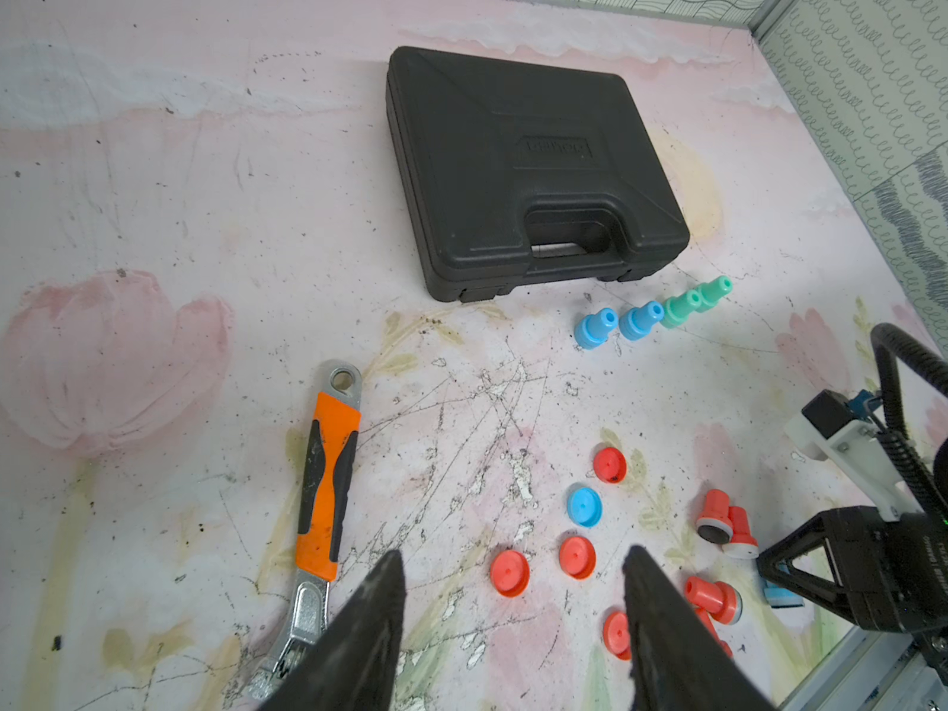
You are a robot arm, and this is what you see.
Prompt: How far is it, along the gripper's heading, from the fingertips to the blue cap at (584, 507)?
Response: 15.6 cm.

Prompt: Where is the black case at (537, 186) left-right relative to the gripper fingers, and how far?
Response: Right by 1.7 cm.

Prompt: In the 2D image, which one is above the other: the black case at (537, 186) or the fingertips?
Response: The black case at (537, 186).

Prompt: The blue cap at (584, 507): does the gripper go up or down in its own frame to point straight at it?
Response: Down.

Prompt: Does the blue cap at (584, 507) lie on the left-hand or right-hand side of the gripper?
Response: Right.

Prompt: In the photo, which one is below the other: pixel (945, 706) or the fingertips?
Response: Pixel (945, 706).

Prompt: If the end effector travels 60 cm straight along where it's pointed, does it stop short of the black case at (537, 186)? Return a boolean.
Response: False

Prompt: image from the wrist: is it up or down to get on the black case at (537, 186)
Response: Up.

